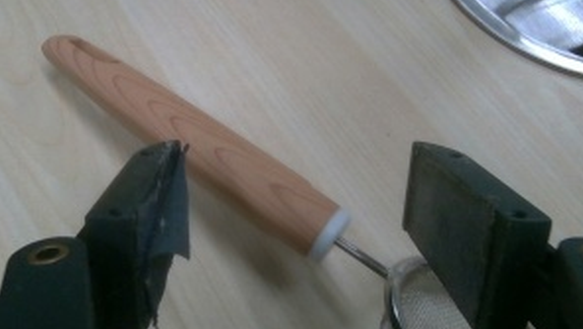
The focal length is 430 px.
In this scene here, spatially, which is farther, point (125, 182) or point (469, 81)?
point (469, 81)

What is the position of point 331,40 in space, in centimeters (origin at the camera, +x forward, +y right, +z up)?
(18.4, 1.7, 5.4)

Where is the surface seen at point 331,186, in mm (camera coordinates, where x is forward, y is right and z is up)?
(155, 14, -8)

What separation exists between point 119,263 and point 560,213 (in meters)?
0.162

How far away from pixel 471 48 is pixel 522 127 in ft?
0.138

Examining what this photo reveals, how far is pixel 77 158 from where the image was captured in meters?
0.142

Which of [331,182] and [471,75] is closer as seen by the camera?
[331,182]

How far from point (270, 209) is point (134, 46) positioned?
9.5cm

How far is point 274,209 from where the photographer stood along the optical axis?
0.389ft

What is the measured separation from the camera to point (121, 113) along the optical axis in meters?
0.135

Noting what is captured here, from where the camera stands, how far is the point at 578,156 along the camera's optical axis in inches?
7.11

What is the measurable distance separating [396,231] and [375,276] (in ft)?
0.060

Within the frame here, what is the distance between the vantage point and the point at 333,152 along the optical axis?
0.161 meters

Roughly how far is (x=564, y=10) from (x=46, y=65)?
0.237 meters

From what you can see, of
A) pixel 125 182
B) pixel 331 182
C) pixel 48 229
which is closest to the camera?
pixel 125 182

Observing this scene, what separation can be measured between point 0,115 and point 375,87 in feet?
0.466

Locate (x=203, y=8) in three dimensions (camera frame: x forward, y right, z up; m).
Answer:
(0.179, -0.038, 0.067)

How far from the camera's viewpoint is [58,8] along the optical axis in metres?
0.166

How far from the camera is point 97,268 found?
65mm

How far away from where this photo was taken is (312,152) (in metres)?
0.159

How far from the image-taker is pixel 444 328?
5.48 inches

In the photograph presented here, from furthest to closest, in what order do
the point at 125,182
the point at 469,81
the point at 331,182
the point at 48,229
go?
1. the point at 469,81
2. the point at 331,182
3. the point at 48,229
4. the point at 125,182

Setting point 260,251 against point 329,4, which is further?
point 329,4
